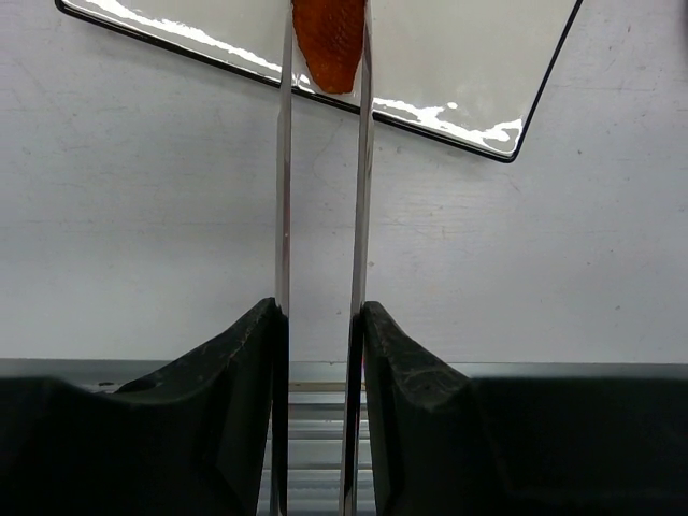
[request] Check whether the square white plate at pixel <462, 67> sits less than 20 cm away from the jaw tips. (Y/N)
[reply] Y.
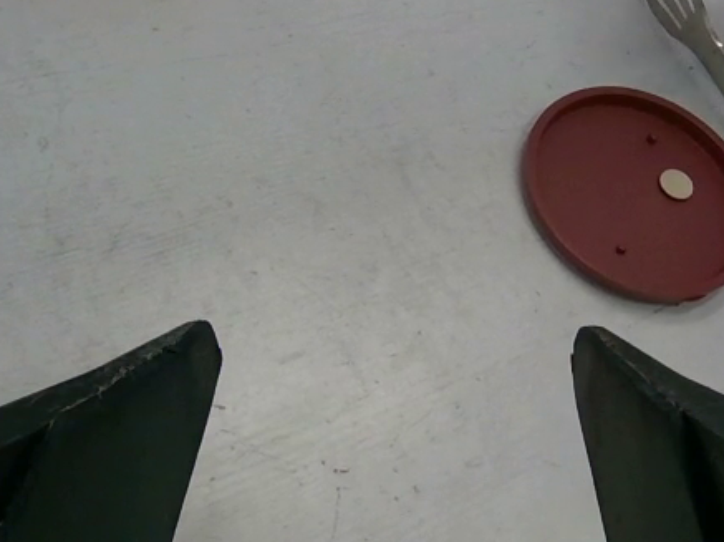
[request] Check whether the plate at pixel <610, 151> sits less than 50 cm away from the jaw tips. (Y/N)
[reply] Y.
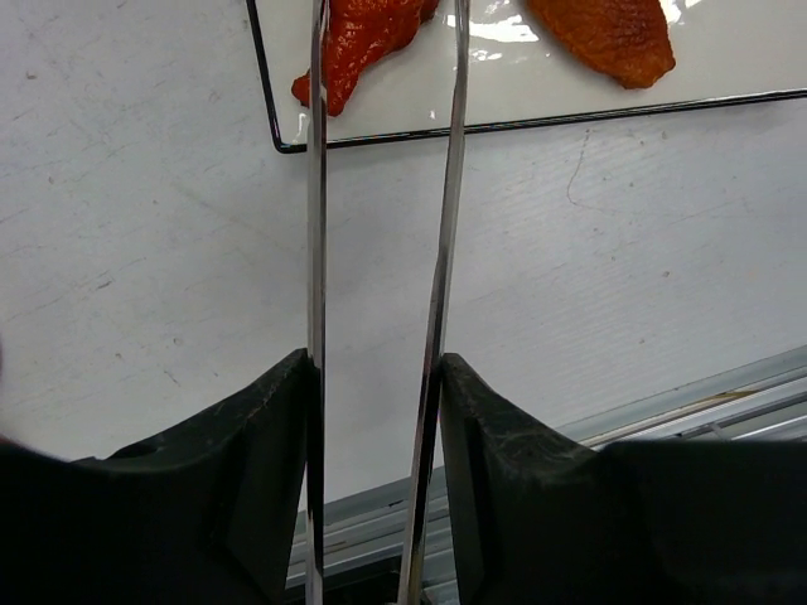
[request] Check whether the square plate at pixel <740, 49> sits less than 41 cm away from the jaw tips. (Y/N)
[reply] Y.
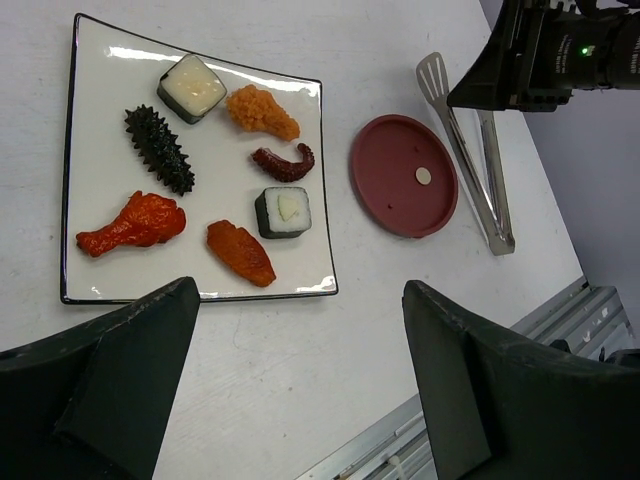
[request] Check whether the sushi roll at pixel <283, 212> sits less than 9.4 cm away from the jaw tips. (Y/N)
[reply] N.
